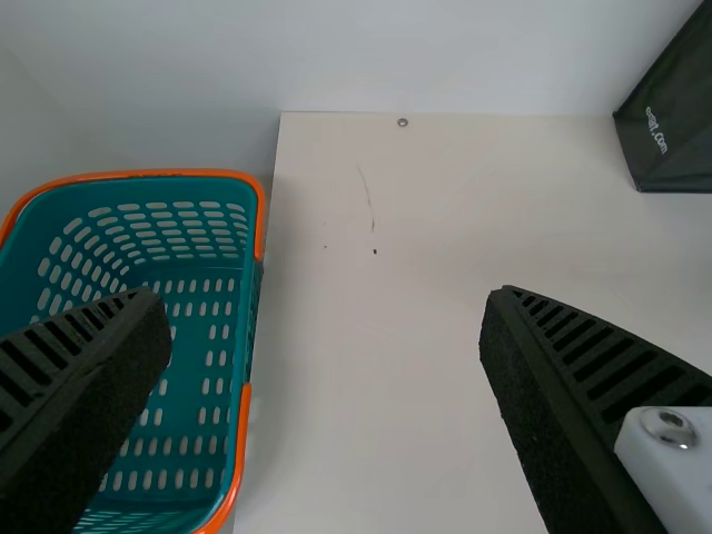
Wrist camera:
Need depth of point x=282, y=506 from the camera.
39 centimeters
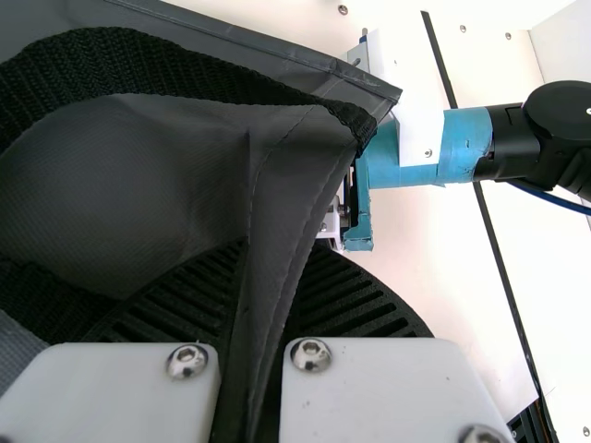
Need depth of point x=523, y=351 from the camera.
51 centimeters
